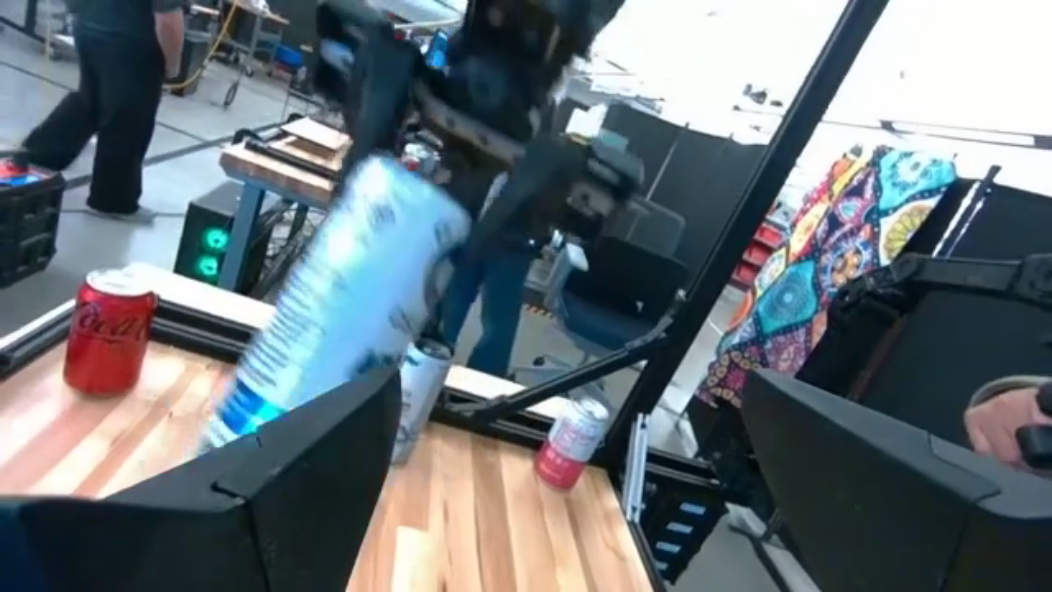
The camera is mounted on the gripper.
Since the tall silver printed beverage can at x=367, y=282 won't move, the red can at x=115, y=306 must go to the right in the image to meet it.
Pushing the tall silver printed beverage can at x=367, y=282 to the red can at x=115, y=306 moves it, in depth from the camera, farther
